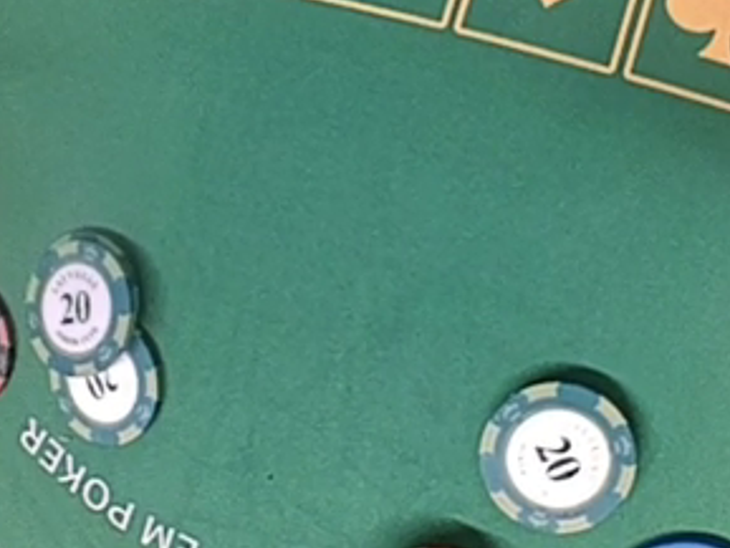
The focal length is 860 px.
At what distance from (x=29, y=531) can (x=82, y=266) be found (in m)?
0.096

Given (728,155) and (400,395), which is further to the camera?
(400,395)

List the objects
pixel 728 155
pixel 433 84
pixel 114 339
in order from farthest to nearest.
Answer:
1. pixel 114 339
2. pixel 433 84
3. pixel 728 155

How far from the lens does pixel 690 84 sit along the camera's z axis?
199mm

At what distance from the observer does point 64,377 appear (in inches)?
9.98

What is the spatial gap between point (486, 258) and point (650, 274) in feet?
0.137

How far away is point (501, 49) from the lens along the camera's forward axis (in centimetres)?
21.3

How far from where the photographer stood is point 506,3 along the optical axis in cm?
21.2

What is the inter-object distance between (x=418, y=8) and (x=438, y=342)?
0.288ft

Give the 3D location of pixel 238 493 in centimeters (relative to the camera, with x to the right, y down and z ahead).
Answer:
(-3.8, 6.3, 24.2)

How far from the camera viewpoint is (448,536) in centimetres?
22.5

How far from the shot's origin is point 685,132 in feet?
0.657

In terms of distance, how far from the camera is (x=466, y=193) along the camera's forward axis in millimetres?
218

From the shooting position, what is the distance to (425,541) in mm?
226

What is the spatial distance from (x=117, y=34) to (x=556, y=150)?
0.135m

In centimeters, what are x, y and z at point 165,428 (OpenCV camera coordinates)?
(-6.0, 4.5, 24.8)

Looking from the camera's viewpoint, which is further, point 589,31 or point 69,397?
point 69,397

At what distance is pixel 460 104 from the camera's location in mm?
217

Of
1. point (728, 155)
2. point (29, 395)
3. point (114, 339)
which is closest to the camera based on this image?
point (728, 155)

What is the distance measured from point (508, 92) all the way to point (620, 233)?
0.046 metres

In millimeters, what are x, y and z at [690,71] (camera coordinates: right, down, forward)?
(80, -51, 199)

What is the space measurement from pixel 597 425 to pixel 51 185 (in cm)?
17.6

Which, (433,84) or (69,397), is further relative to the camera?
(69,397)
